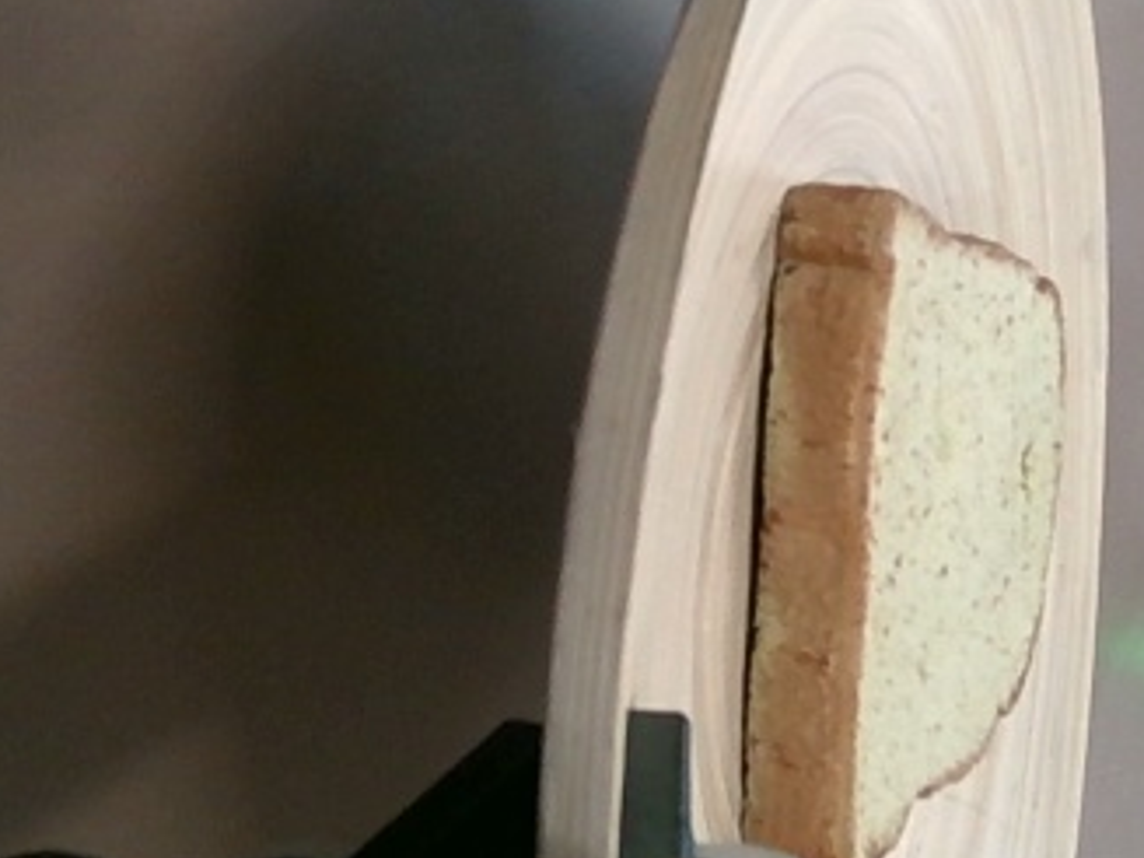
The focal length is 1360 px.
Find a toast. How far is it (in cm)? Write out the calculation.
Pixel: (932, 492)
Opposite edges: (889, 851), (921, 208)
Size in pixels = √((921 - 889)² + (851 - 208)²) = 644 px
Real size ≈ 11.2 cm
Depth = focal length × real size / size in pixels = 1360 × 11.2 / 644 = 23.7 cm
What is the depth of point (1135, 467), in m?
0.72
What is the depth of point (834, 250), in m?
0.22
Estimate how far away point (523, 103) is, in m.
0.27
